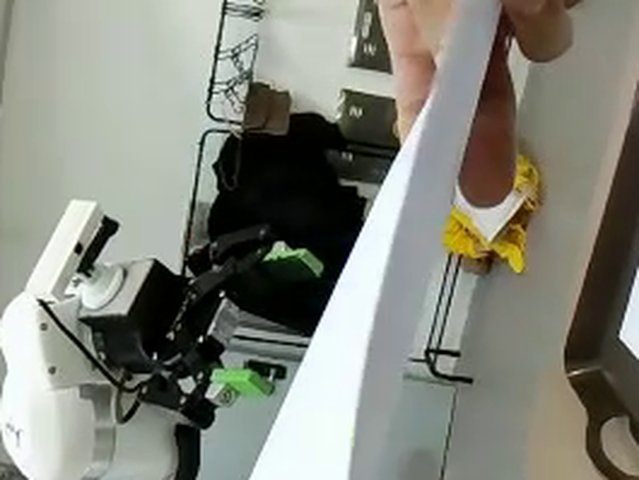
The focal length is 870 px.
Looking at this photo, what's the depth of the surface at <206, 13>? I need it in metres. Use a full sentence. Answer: The distance from the camera to the surface at <206, 13> is 4.03 m.
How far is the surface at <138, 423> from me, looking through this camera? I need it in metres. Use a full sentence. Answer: The surface at <138, 423> appears at a camera distance of 0.71 m.
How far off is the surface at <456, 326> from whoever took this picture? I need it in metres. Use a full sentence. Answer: The distance between the lens and the surface at <456, 326> is 4.65 m.
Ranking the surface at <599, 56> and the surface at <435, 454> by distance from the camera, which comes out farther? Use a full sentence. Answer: Seen from the camera, of the surface at <599, 56> and the surface at <435, 454> the further one is the surface at <435, 454>.
